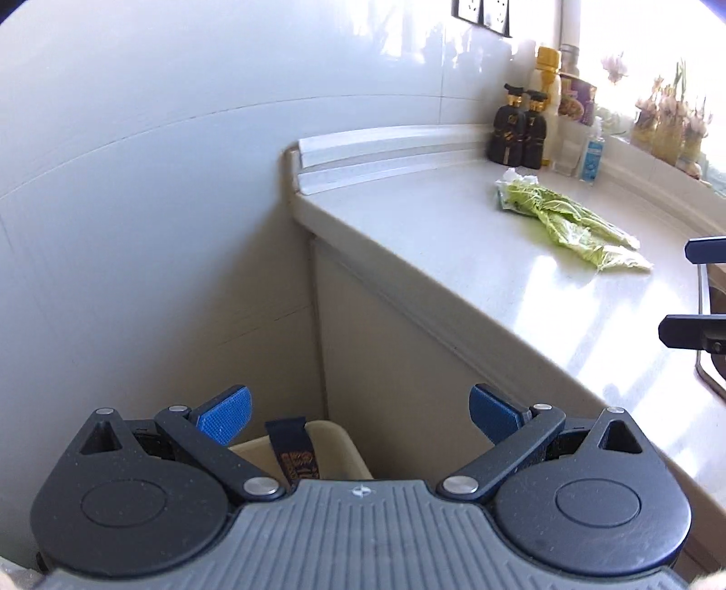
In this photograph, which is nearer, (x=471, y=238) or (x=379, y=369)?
(x=471, y=238)

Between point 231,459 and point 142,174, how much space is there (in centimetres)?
30.7

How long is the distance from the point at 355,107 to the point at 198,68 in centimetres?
19.8

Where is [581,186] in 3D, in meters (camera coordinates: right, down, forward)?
(0.386, -0.197, 0.479)

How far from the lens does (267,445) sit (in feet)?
1.30

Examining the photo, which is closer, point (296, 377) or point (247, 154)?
point (247, 154)

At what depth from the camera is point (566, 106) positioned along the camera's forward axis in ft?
1.67

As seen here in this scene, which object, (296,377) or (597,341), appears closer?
(597,341)

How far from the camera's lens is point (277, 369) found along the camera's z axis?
0.50 m

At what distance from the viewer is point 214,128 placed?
27.1 cm

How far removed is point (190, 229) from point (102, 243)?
103 mm

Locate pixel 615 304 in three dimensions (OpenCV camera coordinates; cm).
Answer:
(19.9, 0.8, 21.0)

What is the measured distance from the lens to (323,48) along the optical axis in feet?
0.94

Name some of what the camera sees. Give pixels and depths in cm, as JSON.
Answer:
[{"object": "beige bin", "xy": [317, 449], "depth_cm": 41.6}]

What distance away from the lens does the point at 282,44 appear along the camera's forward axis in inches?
10.20

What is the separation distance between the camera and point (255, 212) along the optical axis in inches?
13.77

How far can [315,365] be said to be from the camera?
0.55m

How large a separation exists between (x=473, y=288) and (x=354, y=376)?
28.8 cm
